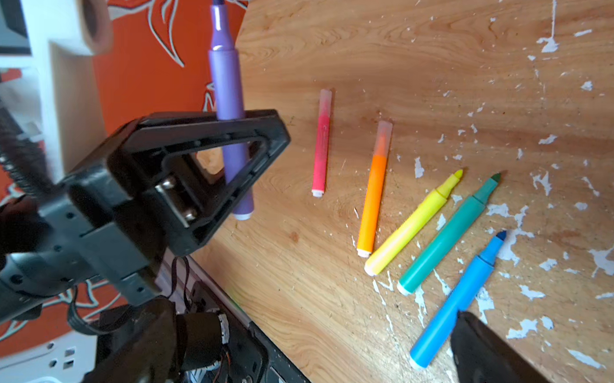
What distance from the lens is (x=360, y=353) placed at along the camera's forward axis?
0.292 m

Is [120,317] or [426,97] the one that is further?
[120,317]

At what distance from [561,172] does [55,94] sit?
0.310 m

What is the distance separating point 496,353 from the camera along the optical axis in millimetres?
81

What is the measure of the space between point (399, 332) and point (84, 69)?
0.941 feet

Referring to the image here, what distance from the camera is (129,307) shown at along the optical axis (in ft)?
1.158

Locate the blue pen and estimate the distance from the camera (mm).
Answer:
(455, 300), 233 mm

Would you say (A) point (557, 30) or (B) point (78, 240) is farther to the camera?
(A) point (557, 30)

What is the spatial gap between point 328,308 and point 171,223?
213 millimetres

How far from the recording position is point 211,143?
0.164 meters

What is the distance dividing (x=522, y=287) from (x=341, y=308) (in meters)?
0.163

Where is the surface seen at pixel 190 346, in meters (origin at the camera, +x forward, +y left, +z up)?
(0.394, 0.146, -0.180)

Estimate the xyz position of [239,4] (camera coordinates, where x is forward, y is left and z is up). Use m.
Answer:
(0.662, 0.158, 0.414)

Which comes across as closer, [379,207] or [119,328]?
[379,207]

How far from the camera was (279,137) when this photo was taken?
0.173 m

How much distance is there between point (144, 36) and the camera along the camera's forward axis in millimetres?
551

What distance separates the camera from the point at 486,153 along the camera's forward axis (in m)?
0.246

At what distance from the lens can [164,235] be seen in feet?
0.541
